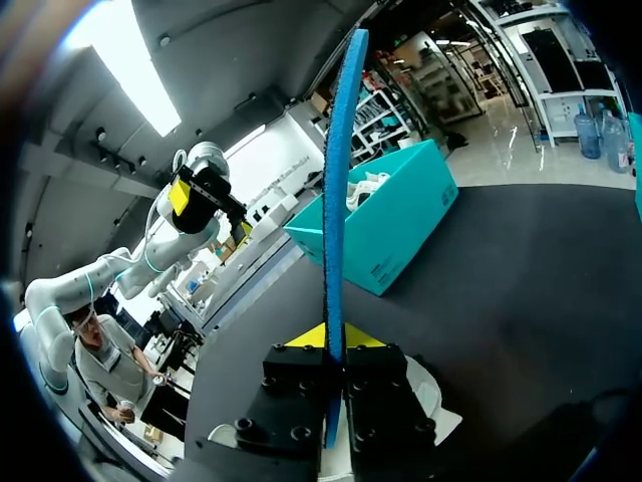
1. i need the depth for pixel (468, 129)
About 305.0 centimeters.
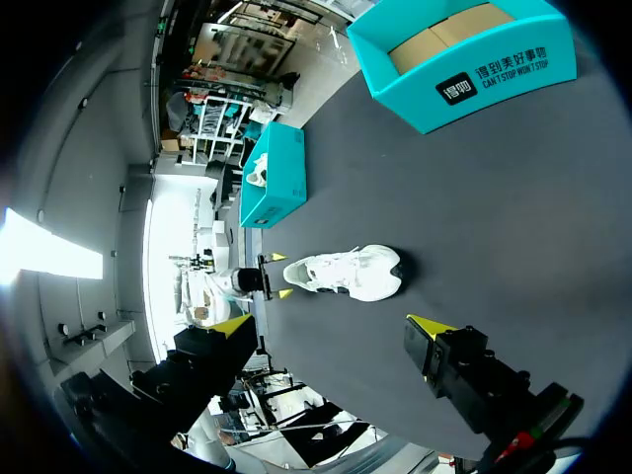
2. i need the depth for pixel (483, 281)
About 24.1 centimeters.
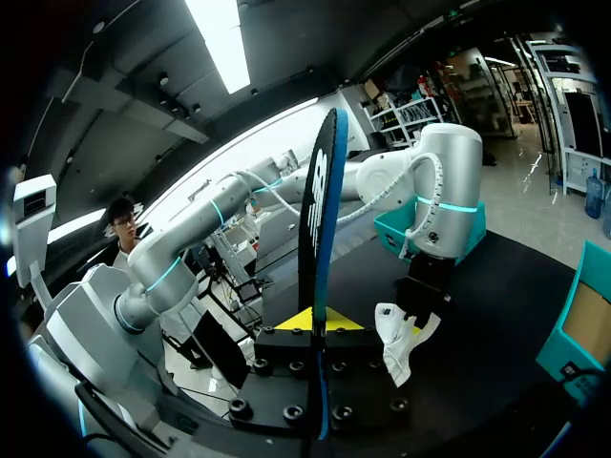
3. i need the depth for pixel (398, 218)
About 86.0 centimeters.
